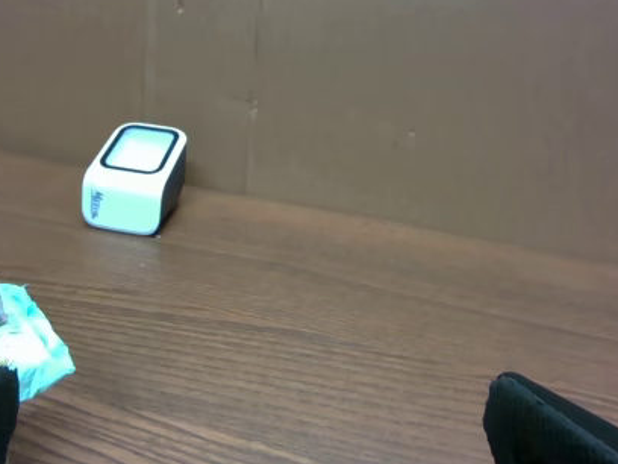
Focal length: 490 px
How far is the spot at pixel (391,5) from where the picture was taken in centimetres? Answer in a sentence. Seen from the camera, the spot at pixel (391,5) lies at a depth of 52.9 centimeters.
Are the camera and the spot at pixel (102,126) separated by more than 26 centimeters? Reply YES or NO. YES
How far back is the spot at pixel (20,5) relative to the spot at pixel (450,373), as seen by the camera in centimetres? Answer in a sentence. The difference in camera distance, the spot at pixel (20,5) minus the spot at pixel (450,373), is 19.4 centimeters.
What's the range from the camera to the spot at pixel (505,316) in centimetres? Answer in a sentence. The camera is separated from the spot at pixel (505,316) by 47.9 centimeters.
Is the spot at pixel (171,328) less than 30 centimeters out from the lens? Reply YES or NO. NO
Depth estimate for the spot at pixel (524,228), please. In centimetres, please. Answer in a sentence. From the lens, the spot at pixel (524,228) is about 61.2 centimeters away.
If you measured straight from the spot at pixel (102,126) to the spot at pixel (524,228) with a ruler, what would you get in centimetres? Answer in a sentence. A straight line from the spot at pixel (102,126) to the spot at pixel (524,228) would be 55.4 centimeters long.
